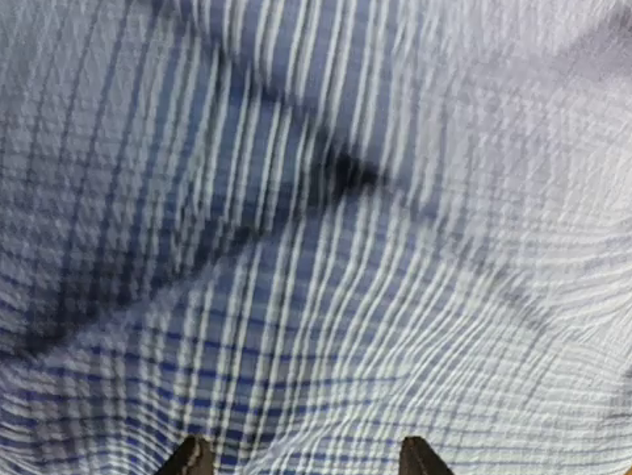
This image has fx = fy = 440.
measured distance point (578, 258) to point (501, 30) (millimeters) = 86
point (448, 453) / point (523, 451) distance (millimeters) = 47
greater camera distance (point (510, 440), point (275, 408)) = point (510, 440)
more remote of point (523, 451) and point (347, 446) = point (523, 451)
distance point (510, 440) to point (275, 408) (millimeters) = 106
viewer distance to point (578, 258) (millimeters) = 144
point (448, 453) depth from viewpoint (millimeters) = 147
